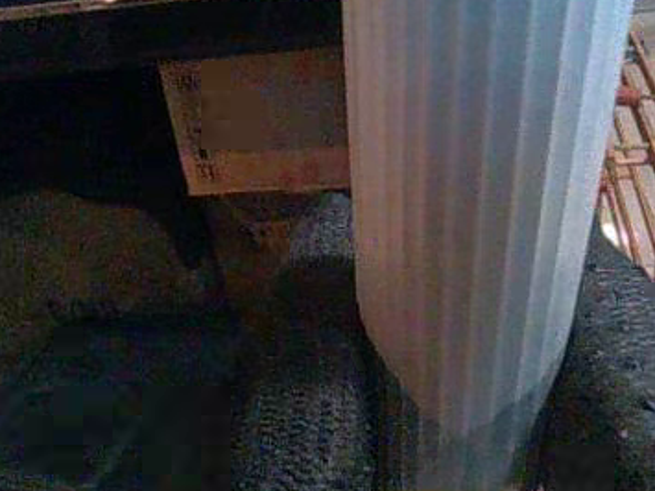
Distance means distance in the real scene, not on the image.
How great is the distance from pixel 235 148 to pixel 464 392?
2.445 feet

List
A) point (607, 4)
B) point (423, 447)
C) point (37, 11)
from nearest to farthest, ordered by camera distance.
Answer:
point (607, 4)
point (423, 447)
point (37, 11)

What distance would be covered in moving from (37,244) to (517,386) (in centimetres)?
97.9

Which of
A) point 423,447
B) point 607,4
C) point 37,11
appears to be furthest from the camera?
point 37,11

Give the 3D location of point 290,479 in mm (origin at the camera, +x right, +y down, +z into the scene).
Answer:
(-3, 17, 59)

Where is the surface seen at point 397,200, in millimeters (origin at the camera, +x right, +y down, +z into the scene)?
(5, -4, 58)

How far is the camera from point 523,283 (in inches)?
2.33

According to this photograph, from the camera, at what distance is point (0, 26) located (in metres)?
0.659

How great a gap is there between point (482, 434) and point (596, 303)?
0.017 m

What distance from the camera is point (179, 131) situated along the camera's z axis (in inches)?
31.13

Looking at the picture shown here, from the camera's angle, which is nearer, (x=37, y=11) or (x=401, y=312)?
(x=401, y=312)

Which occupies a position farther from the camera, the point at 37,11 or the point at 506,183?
the point at 37,11

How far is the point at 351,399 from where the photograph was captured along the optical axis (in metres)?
0.066

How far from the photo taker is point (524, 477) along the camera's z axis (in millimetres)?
78

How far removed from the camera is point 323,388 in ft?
0.216

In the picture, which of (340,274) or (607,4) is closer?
(607,4)

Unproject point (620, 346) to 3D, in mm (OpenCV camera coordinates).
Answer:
(26, 9, 67)

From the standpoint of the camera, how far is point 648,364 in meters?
0.065

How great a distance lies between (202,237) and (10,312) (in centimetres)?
35.9

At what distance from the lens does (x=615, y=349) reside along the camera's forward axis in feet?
0.220

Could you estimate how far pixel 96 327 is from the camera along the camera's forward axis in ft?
3.157

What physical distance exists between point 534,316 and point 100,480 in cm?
79.3

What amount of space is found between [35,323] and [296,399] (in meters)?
1.100
